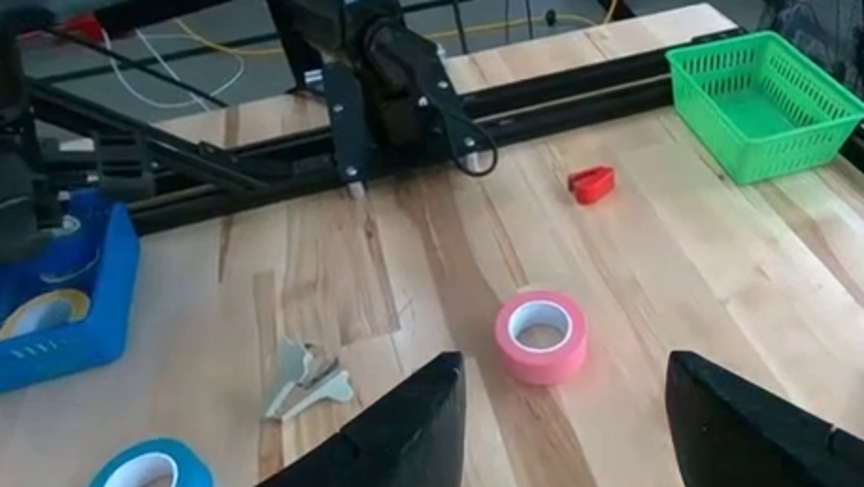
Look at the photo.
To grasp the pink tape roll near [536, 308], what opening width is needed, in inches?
Probably around 2.3 inches.

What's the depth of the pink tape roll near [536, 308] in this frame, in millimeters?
423 millimeters from the camera.

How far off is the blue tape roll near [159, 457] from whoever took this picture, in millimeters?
That's 362 millimeters.

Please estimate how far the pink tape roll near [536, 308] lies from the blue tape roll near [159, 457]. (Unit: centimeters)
That's roughly 25.0 centimeters.

